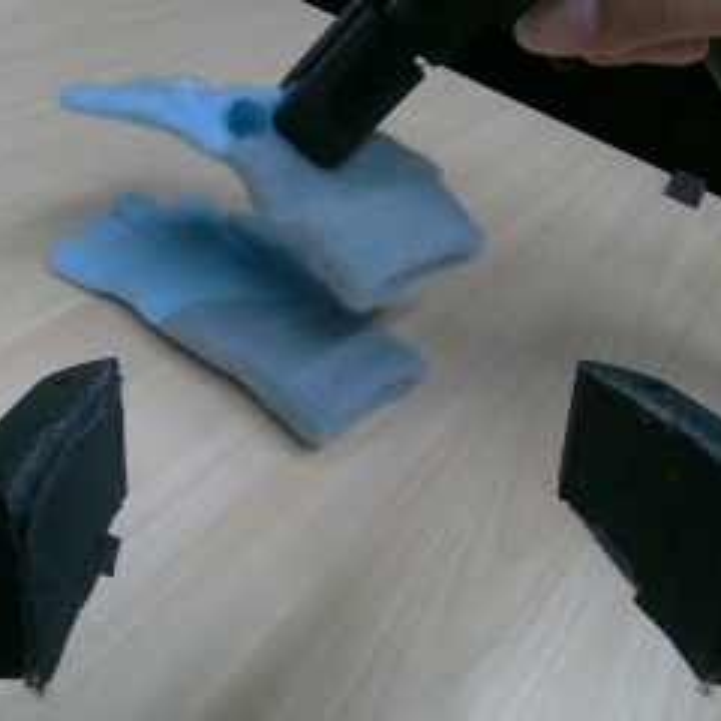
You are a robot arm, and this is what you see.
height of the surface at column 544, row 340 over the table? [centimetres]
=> around 0.0 centimeters
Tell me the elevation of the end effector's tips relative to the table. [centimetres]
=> around 7.2 centimeters
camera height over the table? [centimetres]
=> around 15.1 centimeters
